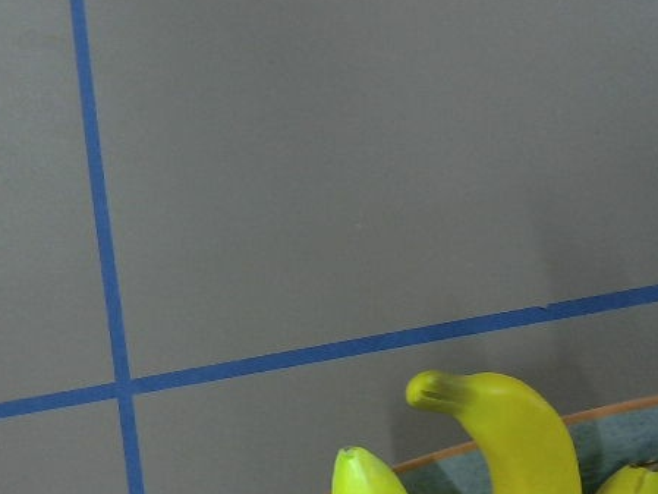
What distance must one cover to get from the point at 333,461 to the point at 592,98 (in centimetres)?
27.9

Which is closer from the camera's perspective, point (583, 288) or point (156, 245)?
point (583, 288)

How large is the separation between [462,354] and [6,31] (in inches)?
15.46

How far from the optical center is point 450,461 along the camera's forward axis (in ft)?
1.138

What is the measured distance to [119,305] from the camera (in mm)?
449

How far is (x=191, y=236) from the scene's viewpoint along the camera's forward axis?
451 millimetres

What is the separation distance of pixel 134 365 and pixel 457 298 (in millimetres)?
213

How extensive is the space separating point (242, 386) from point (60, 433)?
12.4cm

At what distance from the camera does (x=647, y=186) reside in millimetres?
418

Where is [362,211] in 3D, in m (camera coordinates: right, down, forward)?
(0.022, -0.022, 0.439)

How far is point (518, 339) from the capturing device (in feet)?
1.348

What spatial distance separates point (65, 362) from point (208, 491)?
0.128m

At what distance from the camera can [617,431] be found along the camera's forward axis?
0.340 meters

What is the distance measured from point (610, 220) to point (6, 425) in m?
0.408

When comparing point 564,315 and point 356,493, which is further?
point 564,315

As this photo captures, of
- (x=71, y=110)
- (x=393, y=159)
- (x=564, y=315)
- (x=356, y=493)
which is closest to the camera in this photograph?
(x=356, y=493)

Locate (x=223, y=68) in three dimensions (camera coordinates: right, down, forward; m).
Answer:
(-0.072, -0.121, 0.472)

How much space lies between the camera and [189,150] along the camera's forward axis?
46.3cm

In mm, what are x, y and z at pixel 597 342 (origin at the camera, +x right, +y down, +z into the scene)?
(161, 57, 404)

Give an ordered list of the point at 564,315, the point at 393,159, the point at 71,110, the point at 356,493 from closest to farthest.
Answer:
the point at 356,493 → the point at 564,315 → the point at 393,159 → the point at 71,110

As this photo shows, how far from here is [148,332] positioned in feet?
1.453

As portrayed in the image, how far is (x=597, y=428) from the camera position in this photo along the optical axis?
0.341 metres

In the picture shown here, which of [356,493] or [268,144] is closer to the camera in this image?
[356,493]
